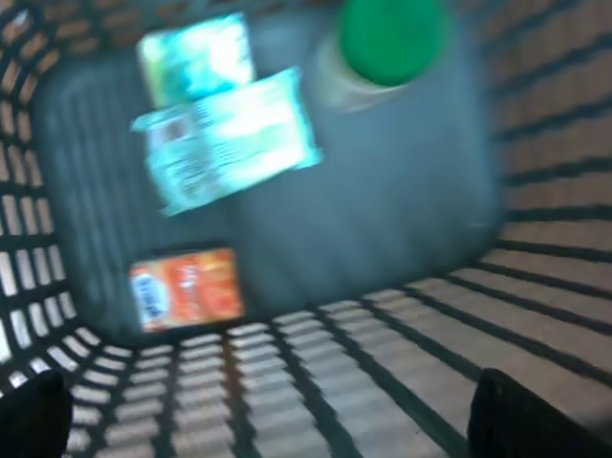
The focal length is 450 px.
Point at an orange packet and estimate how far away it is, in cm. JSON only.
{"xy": [185, 287], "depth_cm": 33.5}
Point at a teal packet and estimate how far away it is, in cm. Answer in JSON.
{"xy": [232, 138], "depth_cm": 33.8}
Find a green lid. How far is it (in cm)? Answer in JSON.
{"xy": [393, 23], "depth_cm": 28.1}
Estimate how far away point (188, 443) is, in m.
0.197
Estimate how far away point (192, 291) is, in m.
0.335
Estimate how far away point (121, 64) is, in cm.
34.6
